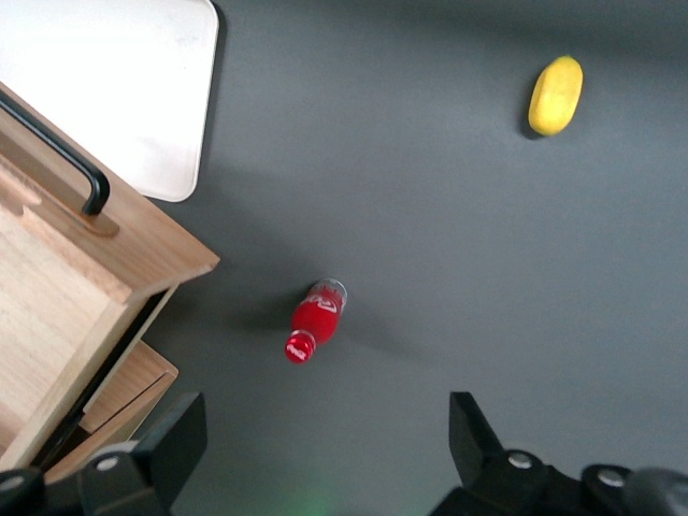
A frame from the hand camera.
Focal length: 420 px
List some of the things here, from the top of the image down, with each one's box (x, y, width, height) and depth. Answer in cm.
white tray: [0, 0, 218, 201]; 55.7 cm
yellow toy fruit: [529, 56, 54, 79]; 46.9 cm
wooden drawer box: [0, 83, 218, 388]; 39.1 cm
red soda bottle: [285, 278, 62, 85]; 45.7 cm
wooden drawer box: [45, 342, 132, 141]; 50.4 cm

